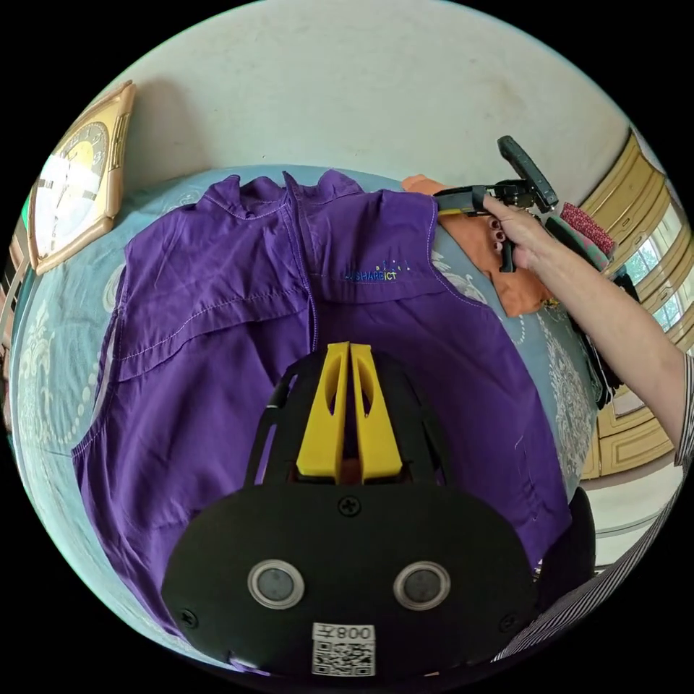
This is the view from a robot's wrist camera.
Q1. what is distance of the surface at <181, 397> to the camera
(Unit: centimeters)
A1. 14 centimeters

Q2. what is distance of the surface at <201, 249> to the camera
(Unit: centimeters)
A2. 21 centimeters

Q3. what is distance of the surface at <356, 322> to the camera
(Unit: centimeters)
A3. 24 centimeters

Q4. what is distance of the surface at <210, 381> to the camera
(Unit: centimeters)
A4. 16 centimeters

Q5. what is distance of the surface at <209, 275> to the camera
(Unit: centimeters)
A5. 20 centimeters

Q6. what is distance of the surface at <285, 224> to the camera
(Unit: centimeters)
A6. 23 centimeters

